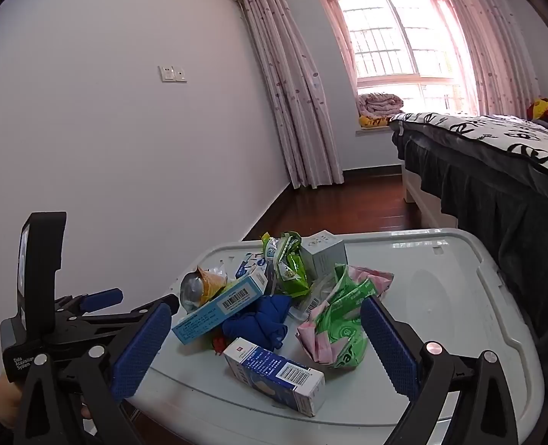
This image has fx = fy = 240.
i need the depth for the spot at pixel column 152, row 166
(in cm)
73.3 cm

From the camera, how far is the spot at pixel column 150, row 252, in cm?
70.5 cm

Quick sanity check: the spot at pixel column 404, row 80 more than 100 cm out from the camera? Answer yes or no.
yes

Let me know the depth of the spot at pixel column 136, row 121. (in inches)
26.1 in

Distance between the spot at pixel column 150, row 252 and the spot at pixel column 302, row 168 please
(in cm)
164.4 cm

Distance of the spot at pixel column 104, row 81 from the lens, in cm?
51.2 cm

